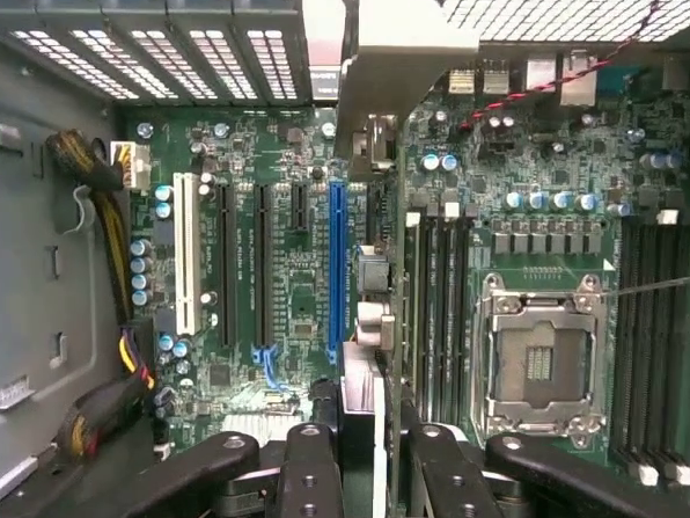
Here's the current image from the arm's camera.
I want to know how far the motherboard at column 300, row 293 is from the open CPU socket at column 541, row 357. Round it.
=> 6 in
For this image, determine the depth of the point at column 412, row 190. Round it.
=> 10 in
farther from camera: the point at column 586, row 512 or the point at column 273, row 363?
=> the point at column 273, row 363
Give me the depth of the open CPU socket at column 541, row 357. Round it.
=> 10 in
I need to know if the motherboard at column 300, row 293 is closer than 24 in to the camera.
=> yes
